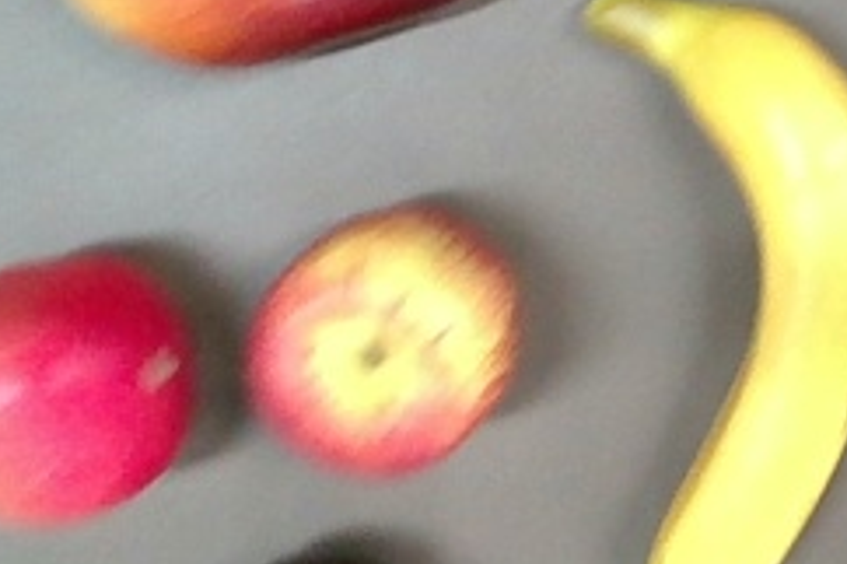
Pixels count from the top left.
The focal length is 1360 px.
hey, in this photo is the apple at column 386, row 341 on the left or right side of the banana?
left

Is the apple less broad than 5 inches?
yes

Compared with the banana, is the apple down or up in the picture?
down

